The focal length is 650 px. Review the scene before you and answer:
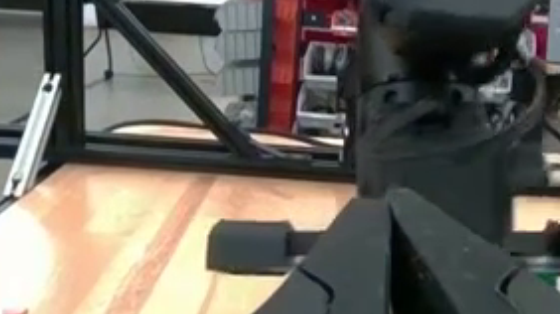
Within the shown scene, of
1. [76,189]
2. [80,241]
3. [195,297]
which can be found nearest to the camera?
[195,297]

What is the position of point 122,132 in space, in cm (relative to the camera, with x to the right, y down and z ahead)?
(-20.0, -3.3, 83.8)

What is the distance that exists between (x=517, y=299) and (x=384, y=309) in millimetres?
14

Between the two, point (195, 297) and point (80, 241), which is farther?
point (80, 241)

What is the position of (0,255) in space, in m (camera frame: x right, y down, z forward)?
(-0.231, 0.080, 0.560)

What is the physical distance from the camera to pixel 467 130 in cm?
22.7

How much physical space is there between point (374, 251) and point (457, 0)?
0.15 m

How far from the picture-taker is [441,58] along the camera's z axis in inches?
9.28

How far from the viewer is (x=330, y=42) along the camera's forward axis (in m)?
2.35

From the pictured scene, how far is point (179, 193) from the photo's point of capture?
71.1 cm

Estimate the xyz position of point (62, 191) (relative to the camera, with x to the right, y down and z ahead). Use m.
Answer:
(-0.227, 0.035, 0.698)

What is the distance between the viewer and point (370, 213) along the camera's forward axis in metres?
0.10

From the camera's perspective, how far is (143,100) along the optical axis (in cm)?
356.1

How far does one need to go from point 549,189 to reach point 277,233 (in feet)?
1.87

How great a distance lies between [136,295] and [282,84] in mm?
2142

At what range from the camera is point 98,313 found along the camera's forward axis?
1.585 ft

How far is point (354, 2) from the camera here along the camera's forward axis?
224.0 centimetres

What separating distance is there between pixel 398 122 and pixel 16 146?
64.9cm

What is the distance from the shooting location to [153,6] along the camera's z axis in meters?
3.75

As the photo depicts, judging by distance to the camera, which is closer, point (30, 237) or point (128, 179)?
point (30, 237)

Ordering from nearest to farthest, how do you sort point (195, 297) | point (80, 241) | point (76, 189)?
1. point (195, 297)
2. point (80, 241)
3. point (76, 189)

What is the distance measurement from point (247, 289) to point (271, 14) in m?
2.11
